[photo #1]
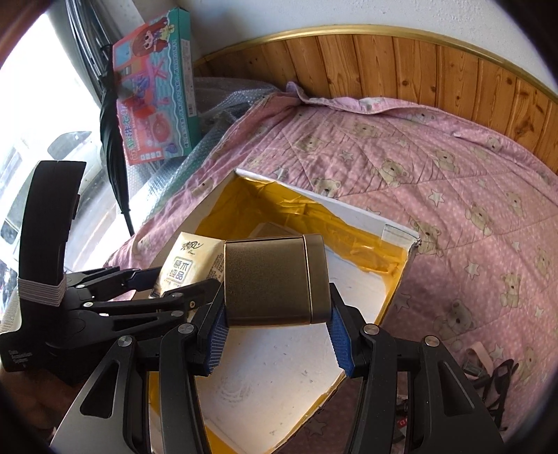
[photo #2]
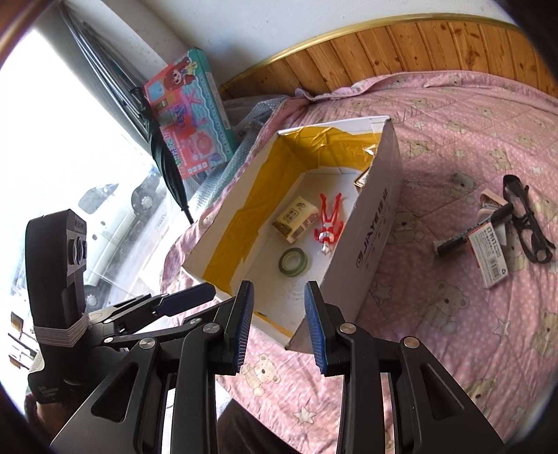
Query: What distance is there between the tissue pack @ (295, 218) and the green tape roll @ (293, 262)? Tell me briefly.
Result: ~76 mm
